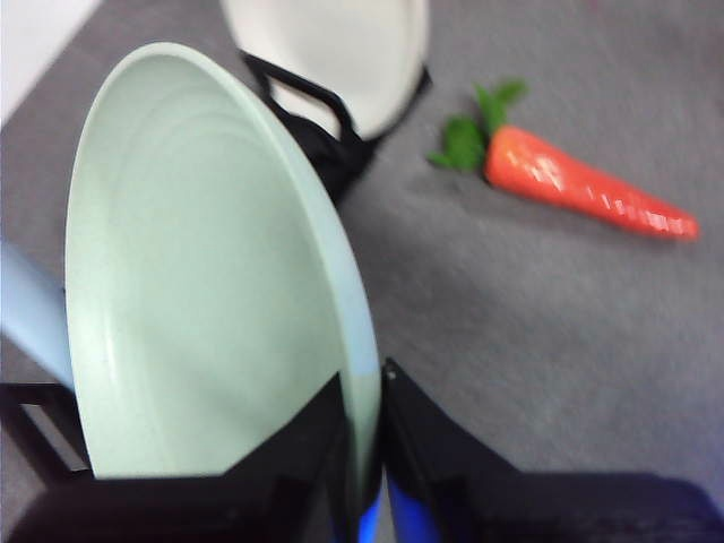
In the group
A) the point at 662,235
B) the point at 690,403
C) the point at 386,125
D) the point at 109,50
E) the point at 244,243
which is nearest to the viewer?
the point at 244,243

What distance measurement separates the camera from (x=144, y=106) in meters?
0.172

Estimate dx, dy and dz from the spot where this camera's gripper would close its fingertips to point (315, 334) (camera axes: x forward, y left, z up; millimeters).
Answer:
(17, 16, 9)

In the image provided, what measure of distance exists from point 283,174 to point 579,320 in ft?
0.944

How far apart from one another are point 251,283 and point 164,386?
73mm

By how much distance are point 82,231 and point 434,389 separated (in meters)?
0.236

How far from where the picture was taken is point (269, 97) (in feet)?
1.407

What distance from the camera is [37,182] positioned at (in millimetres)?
568

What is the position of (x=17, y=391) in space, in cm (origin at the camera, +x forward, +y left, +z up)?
(39.6, 27.1, -9.2)

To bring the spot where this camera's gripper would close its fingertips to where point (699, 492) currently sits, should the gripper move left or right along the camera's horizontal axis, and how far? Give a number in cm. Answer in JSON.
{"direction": "right", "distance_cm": 3.6}

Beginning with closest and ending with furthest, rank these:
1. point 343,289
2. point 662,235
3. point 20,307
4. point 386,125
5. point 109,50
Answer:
point 343,289 → point 20,307 → point 662,235 → point 386,125 → point 109,50

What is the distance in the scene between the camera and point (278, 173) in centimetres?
10.2

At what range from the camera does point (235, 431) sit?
184 millimetres

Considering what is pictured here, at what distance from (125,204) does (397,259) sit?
0.734 ft

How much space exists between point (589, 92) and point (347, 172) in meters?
0.193

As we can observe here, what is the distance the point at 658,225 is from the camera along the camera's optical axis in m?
0.330

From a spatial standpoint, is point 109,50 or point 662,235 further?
point 109,50

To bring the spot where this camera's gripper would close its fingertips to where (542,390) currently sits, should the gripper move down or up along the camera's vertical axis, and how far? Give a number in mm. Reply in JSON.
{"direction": "down", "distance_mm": 49}

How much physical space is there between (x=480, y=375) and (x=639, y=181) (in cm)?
17.3

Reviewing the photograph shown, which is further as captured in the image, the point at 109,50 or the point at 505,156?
the point at 109,50

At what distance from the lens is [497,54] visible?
427 mm

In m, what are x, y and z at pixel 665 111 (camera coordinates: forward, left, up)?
(0.366, -0.209, 0.114)

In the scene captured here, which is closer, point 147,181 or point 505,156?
point 147,181

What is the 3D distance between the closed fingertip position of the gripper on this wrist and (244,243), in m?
0.063

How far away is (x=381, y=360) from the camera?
374 millimetres

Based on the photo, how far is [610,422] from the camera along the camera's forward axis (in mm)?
314

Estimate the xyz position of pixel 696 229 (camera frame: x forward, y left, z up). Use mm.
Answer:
(331, -209, 28)
